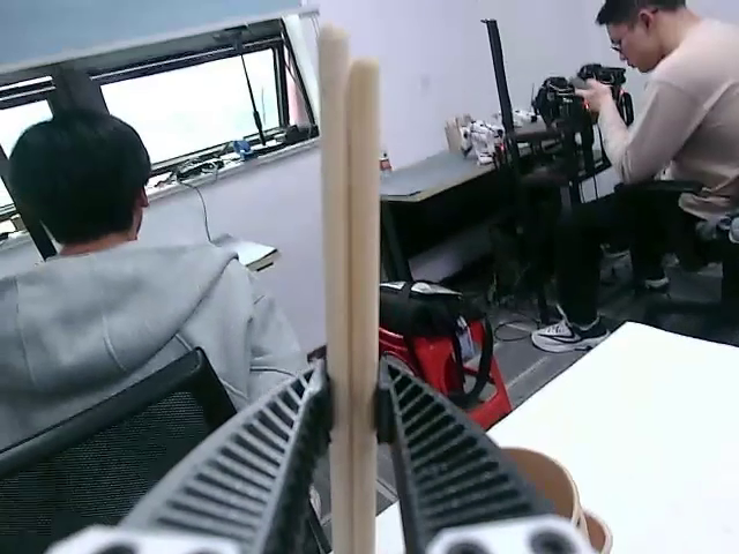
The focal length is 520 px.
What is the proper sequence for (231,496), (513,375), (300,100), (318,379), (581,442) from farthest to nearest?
(300,100) > (513,375) > (581,442) > (318,379) > (231,496)

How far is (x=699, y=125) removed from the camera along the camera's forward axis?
135.0 cm

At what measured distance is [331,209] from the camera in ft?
0.353

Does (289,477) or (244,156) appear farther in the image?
(244,156)

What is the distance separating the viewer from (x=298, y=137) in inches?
92.19

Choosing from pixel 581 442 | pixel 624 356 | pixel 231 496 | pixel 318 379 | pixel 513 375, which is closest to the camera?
pixel 231 496

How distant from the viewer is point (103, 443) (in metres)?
0.548

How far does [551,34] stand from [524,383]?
1762 millimetres

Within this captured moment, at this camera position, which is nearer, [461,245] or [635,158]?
[635,158]

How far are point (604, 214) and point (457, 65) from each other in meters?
1.188

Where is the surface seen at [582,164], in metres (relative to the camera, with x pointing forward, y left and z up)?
(1.858, -0.753, 0.405)

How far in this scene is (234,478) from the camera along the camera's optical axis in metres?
0.088

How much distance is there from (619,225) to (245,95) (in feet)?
5.202

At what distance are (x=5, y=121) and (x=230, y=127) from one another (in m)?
0.811

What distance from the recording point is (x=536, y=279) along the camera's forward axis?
2.360 meters

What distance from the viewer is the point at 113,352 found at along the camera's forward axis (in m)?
0.679

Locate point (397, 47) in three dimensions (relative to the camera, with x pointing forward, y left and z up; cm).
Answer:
(237.5, -12.4, 104.7)

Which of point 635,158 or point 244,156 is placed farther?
point 244,156

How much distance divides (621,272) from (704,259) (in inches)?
31.54

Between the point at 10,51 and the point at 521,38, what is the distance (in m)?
2.158

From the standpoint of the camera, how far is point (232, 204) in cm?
218.9

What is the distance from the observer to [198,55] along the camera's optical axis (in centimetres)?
209.8

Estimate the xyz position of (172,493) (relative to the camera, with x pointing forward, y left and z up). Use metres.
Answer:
(0.084, 0.032, -0.034)
